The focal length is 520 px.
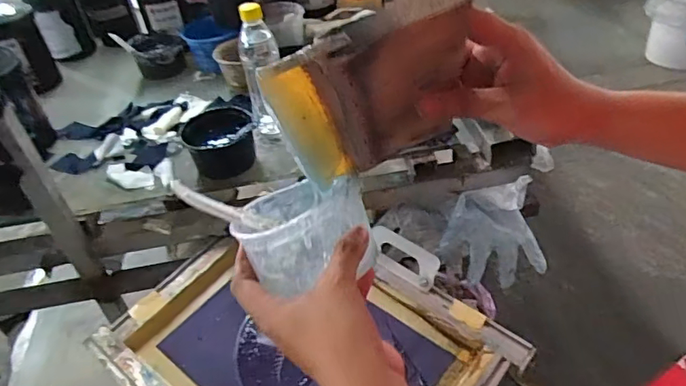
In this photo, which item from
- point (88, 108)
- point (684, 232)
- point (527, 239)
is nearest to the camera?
point (527, 239)

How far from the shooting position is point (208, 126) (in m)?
0.802

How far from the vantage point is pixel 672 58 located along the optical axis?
7.327 ft

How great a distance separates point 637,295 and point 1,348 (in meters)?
1.891

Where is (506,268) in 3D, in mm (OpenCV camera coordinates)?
(257, 118, 812)

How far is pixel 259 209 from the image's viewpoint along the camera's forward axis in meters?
0.449

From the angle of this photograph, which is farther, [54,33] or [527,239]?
[54,33]

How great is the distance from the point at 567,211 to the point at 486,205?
1.012 meters

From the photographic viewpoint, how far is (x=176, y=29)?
1.068m

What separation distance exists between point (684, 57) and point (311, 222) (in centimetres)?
245.2

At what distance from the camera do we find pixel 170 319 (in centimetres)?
75.5

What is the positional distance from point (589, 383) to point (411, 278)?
37.24 inches

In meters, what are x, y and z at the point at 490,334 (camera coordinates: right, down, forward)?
(0.196, 0.188, 0.688)

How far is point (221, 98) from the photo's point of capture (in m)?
0.956

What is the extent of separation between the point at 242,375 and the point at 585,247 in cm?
133.1

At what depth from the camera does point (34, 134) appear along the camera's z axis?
857mm

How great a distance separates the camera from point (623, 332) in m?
1.500

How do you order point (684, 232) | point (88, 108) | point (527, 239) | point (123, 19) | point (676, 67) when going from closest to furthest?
point (527, 239) < point (88, 108) < point (123, 19) < point (684, 232) < point (676, 67)

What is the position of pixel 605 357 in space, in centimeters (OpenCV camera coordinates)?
(73.6, 46.0, 144.9)

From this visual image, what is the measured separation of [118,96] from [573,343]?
4.451 ft

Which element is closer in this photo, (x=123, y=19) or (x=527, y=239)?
(x=527, y=239)

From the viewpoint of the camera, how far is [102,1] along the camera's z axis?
111.7 centimetres

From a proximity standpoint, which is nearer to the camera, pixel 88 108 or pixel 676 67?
pixel 88 108
